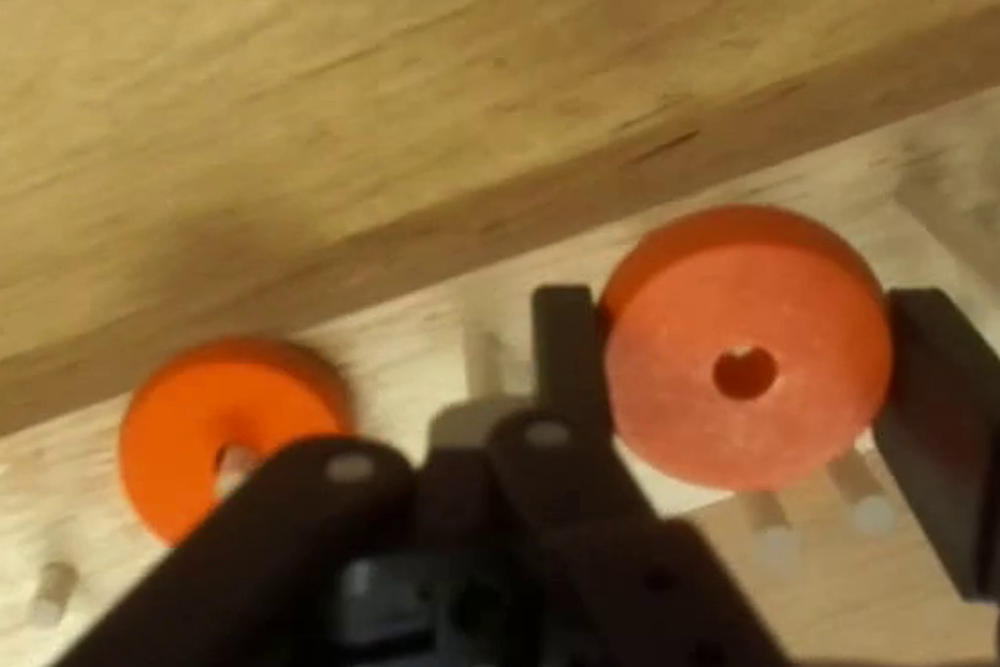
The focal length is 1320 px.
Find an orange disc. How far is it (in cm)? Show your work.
Pixel: (746, 300)
Opposite edges: (735, 206), (760, 488)
Size in pixels = √((760 - 735)² + (488 - 206)²) = 283 px
Actual size ≈ 3.6 cm
Depth = focal length · actual size / size in pixels = 1320 · 3.6 / 283 = 16.8 cm
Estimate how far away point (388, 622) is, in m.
0.116
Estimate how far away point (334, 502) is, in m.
0.112
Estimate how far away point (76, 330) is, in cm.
22.0
